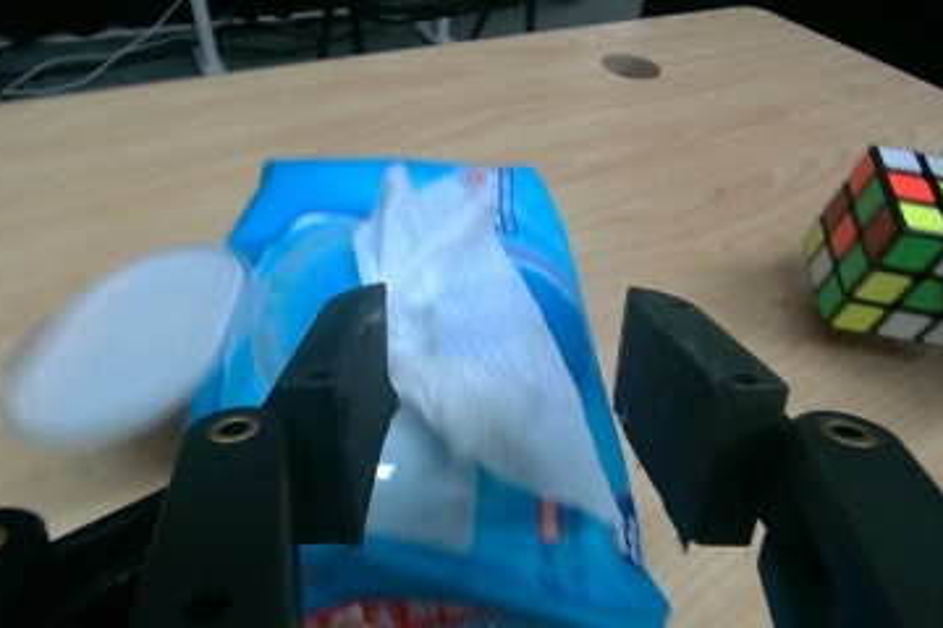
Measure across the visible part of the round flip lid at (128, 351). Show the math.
Physical span: about 7.7 cm
Edge pixels: (28, 435), (239, 259)
Apparent span = sqrt((239 - 28)^2 + (435 - 259)^2) = 275 px
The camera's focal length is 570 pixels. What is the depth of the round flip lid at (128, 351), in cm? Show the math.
Depth = focal length * physical span / apparent span = 570 * 7.7 / 275 = 16.0 cm
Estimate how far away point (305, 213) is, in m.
0.21
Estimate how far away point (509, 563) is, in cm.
12.7
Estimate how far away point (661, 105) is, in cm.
42.9
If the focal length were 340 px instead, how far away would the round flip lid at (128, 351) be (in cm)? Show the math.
Depth = focal length * physical span / apparent span = 340 * 7.7 / 275 = 9.5 cm
